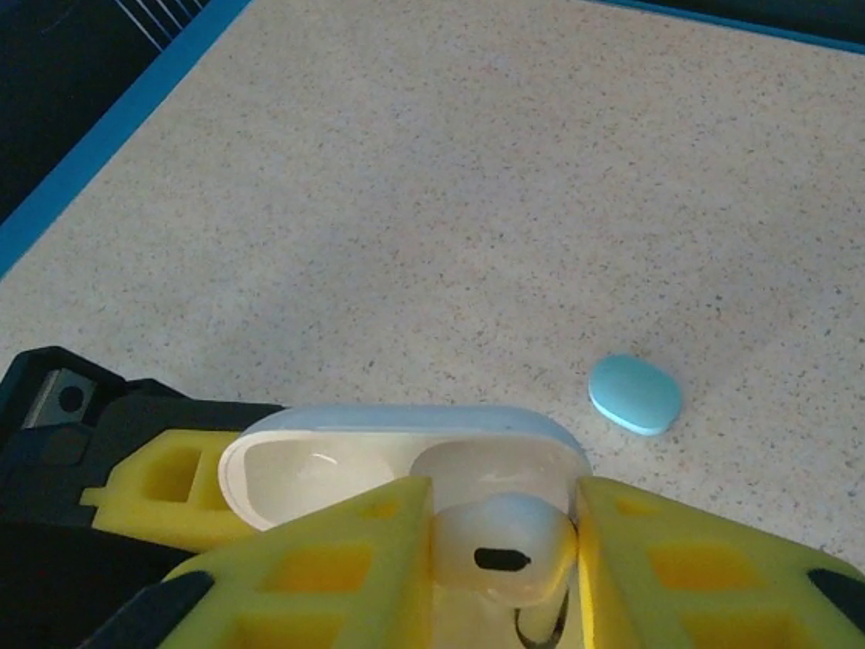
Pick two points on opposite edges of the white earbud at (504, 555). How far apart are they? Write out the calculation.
Physical size ≈ 1.5 cm
Opposite edges: (504, 493), (504, 604)
Size in pixels = 604 - 493 = 111 px
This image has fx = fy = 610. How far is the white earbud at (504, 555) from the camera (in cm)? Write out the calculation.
Distance = focal length * physical size / size in pixels = 610 * 1.5 / 111 = 8.2 cm
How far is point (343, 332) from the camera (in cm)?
47.2
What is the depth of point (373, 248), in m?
0.503
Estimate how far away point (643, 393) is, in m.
0.379
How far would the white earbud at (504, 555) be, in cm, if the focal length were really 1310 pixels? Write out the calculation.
Distance = focal length * physical size / size in pixels = 1310 * 1.5 / 111 = 17.7 cm
